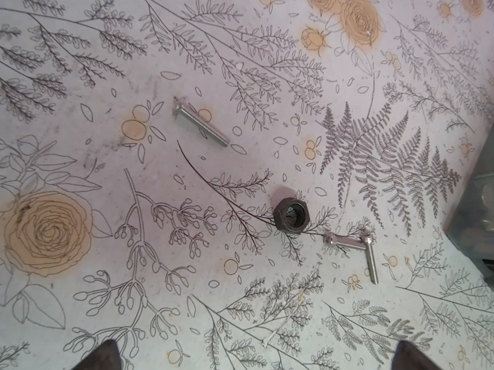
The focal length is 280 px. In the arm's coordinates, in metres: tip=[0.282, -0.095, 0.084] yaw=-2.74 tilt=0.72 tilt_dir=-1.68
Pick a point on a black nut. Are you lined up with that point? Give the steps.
Black nut: pixel (289, 214)
Going straight down, the gripper lands at: (209, 302)
Error right in the image: about 0.052 m
Error up in the image: about 0.049 m
Image right, in the arm's axes = (cos(yaw), sin(yaw)) = (cos(-2.74), sin(-2.74)) = (-0.920, -0.391)
Image up, in the arm's axes = (-sin(yaw), cos(yaw)) = (0.391, -0.920)
Move = error right * image right + error up * image up = 0.052 * (-0.920, -0.391) + 0.049 * (0.391, -0.920) = (-0.029, -0.065) m
New position = tip + move = (0.282, -0.095) + (-0.029, -0.065) = (0.253, -0.160) m
Distance to move = sqrt((-0.029)^2 + (-0.065)^2) = 0.071 m
Lined up (within 0.02 m)? 0.071 >= 0.02, so no
